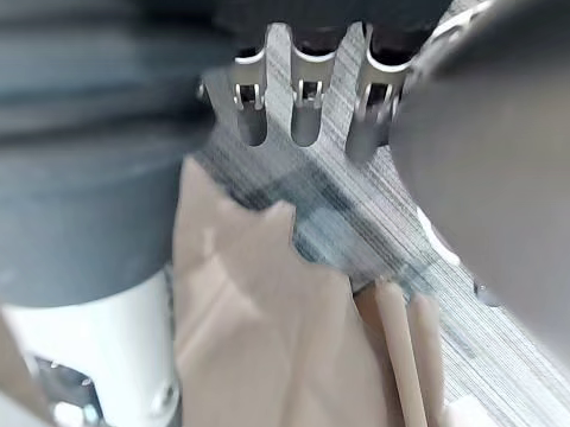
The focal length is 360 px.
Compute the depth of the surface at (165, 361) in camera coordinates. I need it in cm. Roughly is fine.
7 cm
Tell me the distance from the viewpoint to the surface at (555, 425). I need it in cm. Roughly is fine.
70 cm
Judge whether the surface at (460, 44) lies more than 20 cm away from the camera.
no
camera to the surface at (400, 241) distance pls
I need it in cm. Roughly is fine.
65 cm
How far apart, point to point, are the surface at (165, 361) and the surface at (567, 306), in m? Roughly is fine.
0.10 m
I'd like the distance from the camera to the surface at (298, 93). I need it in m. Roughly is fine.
0.16 m
